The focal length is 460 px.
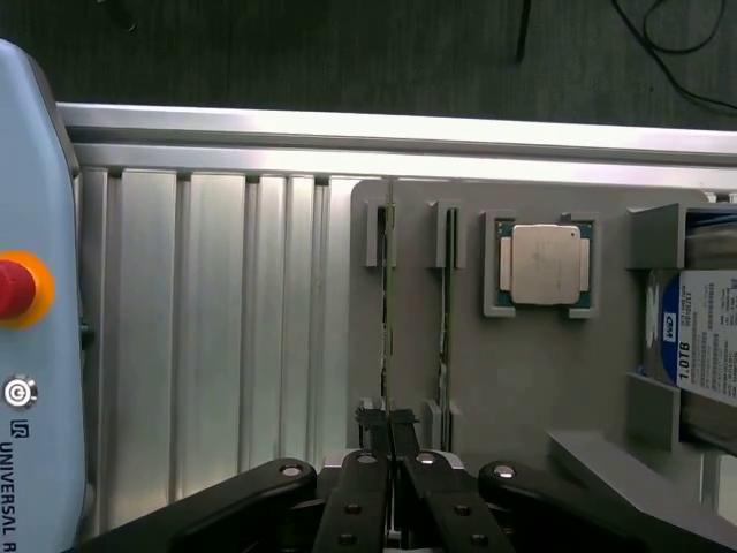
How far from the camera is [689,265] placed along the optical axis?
0.222m

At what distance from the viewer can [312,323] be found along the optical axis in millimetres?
263

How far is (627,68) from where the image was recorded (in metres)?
1.118

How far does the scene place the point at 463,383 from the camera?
0.842 ft

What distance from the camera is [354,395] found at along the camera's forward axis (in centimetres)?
25.8

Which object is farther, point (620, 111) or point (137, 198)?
point (620, 111)

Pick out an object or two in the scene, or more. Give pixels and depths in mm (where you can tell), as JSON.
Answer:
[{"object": "square silver processor", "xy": [545, 263], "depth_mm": 244}, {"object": "grey holder", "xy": [518, 380], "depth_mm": 258}, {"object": "hard drive", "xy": [703, 346], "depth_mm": 212}, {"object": "red button", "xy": [15, 289]}, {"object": "ram", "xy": [388, 288]}]

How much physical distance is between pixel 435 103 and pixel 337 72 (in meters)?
0.248

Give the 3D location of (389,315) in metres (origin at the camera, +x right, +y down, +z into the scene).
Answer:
(0.012, 0.018, 0.250)

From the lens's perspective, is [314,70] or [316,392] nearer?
[316,392]

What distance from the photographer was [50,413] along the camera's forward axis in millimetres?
216

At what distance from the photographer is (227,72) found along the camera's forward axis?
1076 mm

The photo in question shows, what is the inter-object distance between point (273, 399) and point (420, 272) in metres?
0.112

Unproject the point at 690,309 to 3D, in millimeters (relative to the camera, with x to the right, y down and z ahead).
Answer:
(159, 14, 220)

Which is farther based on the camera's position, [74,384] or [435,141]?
[435,141]

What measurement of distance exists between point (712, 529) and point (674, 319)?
0.106 m

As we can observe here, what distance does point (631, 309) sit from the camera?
0.852 feet

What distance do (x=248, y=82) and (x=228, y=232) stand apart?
0.954 m
